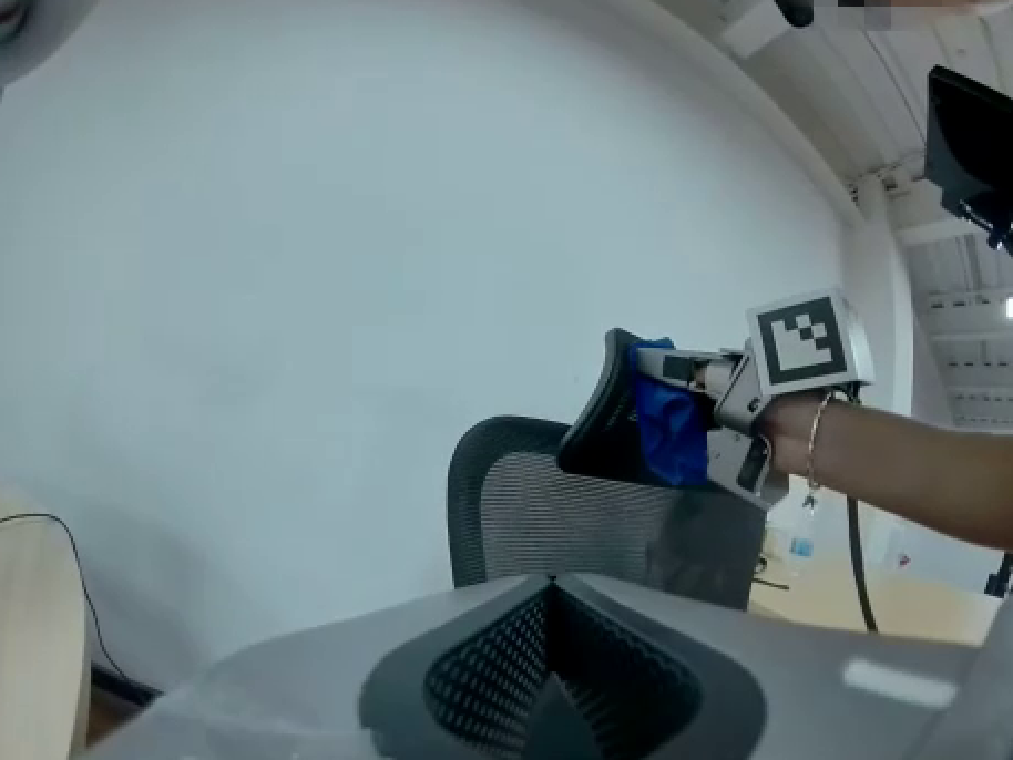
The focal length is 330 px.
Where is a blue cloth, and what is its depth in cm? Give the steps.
Position in the image: (670, 426)
Opposite edges: (639, 417), (696, 409)
Apparent span = sqrt((696 - 639)^2 + (417 - 409)^2) = 58 px
True span ≈ 5.2 cm
Depth = focal length * true span / apparent span = 330 * 5.2 / 58 = 29.6 cm
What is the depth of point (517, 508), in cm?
30.7
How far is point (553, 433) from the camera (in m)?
0.328
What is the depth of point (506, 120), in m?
0.690
